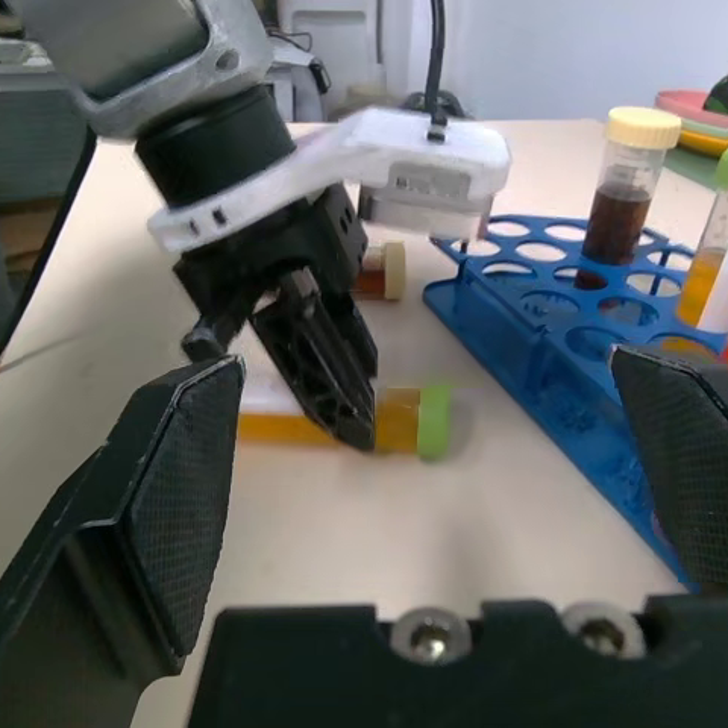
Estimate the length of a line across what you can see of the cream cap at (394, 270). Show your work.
True size ~ 3.4 cm
Edge pixels: (393, 241), (395, 299)
Apparent size = sqrt((395 - 393)**2 + (299 - 241)**2) = 58 px
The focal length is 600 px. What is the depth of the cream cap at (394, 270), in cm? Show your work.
Distance from the camera = focal length * true size / apparent size = 600 * 3.4 / 58 = 35.2 cm
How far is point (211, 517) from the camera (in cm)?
8.5
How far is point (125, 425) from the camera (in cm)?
7.3
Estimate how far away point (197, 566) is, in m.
0.078
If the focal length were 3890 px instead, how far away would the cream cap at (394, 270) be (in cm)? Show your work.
Distance from the camera = focal length * true size / apparent size = 3890 * 3.4 / 58 = 228.0 cm
